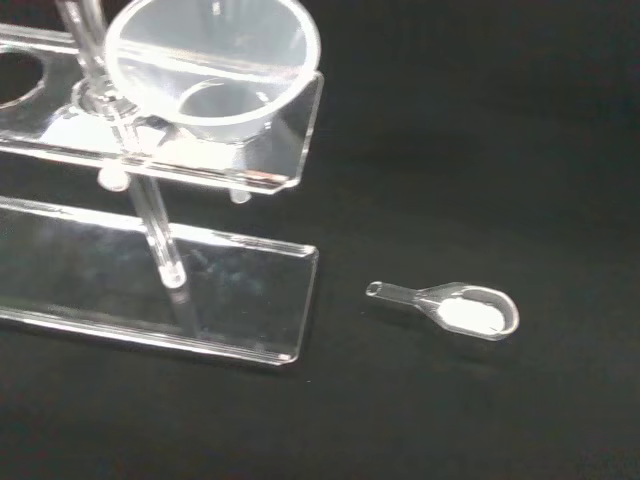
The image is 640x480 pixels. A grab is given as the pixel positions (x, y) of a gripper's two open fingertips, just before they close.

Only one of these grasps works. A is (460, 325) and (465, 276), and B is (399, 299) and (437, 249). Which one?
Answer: A

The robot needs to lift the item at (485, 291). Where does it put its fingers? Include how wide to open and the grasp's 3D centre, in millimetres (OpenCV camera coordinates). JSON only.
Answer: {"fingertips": [[460, 322], [477, 282]], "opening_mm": 39, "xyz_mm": [107, 45, 448]}

